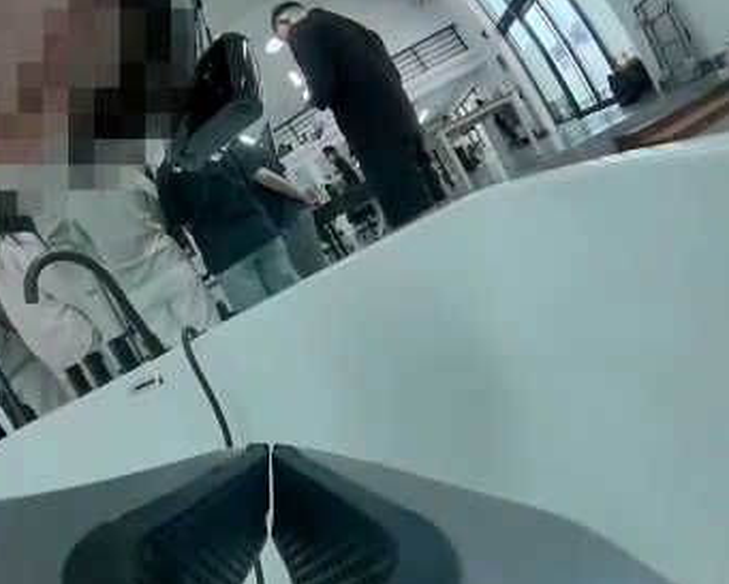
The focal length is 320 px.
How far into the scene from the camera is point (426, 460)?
52.6 cm

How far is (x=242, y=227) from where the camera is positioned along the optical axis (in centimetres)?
123.4

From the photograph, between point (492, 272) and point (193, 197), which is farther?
point (193, 197)

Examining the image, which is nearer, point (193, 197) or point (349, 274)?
point (349, 274)

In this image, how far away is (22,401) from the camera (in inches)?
35.17

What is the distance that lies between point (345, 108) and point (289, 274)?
28.98 inches

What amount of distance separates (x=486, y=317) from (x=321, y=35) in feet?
4.049

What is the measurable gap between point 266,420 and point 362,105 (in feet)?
3.781

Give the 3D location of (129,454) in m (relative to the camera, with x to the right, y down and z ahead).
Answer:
(-0.490, 0.367, 0.532)

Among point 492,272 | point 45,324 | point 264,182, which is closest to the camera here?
point 492,272

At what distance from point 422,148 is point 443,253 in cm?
97.5

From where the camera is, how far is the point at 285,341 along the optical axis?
0.520m

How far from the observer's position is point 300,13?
1.191 metres

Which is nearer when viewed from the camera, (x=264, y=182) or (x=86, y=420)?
(x=86, y=420)

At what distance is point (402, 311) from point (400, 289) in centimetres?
3.3

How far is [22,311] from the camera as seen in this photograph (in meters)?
0.815

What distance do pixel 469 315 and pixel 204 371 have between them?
0.460 m

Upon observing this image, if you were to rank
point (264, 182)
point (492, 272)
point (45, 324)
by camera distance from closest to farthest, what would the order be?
point (492, 272), point (45, 324), point (264, 182)

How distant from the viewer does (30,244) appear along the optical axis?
0.845 metres

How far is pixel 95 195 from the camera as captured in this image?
938 mm

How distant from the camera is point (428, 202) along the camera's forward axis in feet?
4.208

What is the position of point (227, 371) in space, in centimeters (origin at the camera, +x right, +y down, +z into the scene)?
(-23.6, 14.3, 52.4)

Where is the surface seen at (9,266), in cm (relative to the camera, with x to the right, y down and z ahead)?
(-136.2, -10.6, 77.0)
